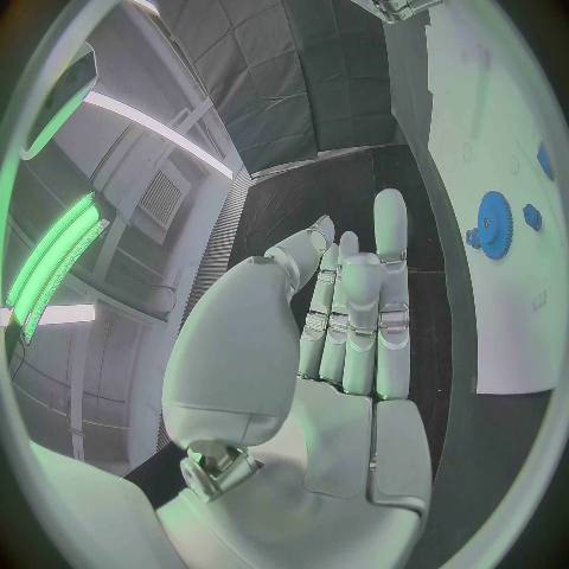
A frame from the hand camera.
In camera coordinates, point (x=177, y=282) has a depth of 1.33 meters.
The distance from point (x=332, y=133) to point (x=177, y=282) is 1.68 meters.
In this image, the depth of point (x=261, y=231) is roughly 1.10 meters.
From point (x=261, y=231) to point (x=159, y=378) it is 1.34 meters.
In this image, the depth of point (x=200, y=230) is roughly 1.52 meters.
Between point (x=363, y=202) and point (x=280, y=132), the greater distance from the camera belongs to point (x=280, y=132).
